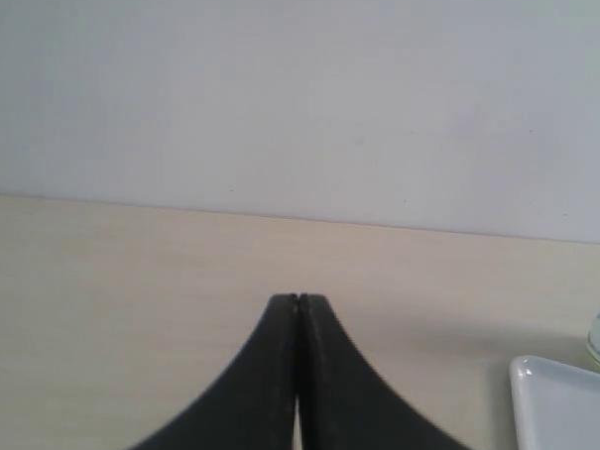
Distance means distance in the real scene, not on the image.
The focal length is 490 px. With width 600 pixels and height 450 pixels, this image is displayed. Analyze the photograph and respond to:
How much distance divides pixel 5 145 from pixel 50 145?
0.185ft

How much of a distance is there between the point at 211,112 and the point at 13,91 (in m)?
0.243

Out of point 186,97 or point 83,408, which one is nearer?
point 83,408

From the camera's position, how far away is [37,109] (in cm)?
61.7

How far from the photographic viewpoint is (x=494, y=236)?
0.743 meters

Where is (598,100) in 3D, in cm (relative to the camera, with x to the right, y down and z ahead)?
(39.8, -16.6, 65.2)

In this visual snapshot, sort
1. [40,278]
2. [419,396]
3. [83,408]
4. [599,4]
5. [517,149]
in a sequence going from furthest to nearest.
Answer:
[517,149]
[599,4]
[40,278]
[419,396]
[83,408]

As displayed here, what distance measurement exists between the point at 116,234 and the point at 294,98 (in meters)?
0.284

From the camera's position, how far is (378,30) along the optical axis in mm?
590

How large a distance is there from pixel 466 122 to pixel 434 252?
181mm

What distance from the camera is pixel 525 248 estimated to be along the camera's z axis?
71.3 centimetres

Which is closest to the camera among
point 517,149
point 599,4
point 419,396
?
point 419,396

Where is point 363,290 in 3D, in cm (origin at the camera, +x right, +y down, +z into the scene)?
(7.2, 7.5, 55.8)

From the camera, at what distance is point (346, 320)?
1.649 ft

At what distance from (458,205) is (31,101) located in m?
0.597

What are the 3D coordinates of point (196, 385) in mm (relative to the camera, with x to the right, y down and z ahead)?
(-83, 128, 400)

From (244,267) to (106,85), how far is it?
0.286m

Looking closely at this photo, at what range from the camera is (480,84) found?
632 mm

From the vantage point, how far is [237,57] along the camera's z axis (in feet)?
1.956

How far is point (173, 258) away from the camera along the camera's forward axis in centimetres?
57.8

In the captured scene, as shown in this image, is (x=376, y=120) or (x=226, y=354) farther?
(x=376, y=120)

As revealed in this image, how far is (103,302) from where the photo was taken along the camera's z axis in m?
0.486
